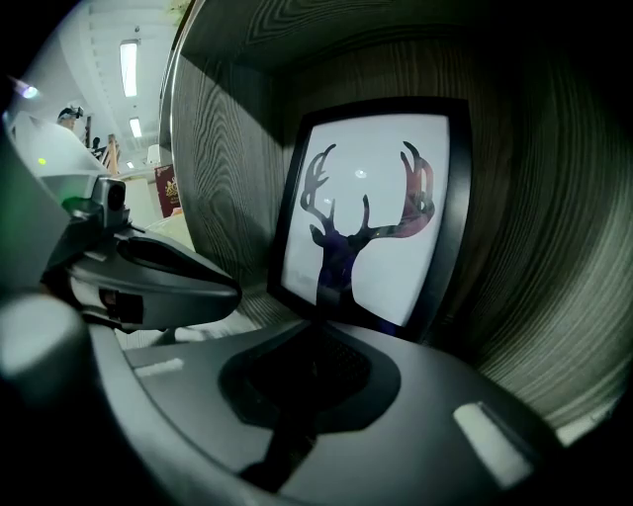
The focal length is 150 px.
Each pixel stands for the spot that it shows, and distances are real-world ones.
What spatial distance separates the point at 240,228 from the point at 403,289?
0.174 meters

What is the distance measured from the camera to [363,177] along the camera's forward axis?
0.338ft

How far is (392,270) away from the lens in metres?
0.094

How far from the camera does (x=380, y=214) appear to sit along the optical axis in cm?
9.8

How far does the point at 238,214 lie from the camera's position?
159 millimetres

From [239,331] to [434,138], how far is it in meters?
0.217

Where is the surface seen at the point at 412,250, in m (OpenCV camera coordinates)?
(0.061, 0.001, 0.086)

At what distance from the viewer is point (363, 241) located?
0.344 feet

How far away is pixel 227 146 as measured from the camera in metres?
0.123

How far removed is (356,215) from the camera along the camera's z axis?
0.107 m

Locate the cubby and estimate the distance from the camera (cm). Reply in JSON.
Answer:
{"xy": [223, 168], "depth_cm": 12.8}

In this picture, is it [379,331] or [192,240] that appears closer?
[379,331]

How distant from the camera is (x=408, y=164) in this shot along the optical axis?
8.4 centimetres

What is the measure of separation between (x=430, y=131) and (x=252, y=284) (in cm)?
22.9

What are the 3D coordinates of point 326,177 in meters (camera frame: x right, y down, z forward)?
(0.008, -0.061, 0.120)

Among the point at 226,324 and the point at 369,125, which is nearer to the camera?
the point at 369,125

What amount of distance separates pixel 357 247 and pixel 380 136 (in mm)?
87

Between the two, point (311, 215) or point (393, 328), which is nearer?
point (393, 328)
